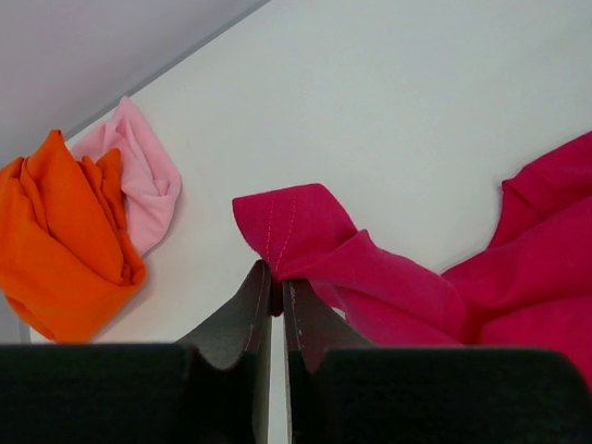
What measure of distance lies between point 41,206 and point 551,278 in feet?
1.460

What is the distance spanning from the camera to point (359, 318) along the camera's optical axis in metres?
0.164

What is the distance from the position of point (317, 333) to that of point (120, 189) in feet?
1.359

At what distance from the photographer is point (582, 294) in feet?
0.965

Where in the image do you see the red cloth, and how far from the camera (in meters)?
(390, 278), 0.163 meters

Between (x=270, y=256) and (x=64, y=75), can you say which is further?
(x=64, y=75)

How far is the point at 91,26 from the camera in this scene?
497mm

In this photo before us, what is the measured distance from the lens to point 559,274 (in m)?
0.300

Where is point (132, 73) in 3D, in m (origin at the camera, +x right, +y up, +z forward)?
(-0.223, 0.202, 0.571)

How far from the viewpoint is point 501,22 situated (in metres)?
0.408

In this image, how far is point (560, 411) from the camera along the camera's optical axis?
0.031m

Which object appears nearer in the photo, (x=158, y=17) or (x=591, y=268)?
(x=591, y=268)

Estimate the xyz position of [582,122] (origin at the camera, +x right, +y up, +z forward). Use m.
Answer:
(0.232, 0.081, 0.349)

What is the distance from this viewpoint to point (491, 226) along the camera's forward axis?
0.344m

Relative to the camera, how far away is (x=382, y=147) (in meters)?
0.404

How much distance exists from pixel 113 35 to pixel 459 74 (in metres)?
0.408

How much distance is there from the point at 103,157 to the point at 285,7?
0.928 ft

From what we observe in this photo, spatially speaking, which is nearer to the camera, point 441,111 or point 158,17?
point 441,111
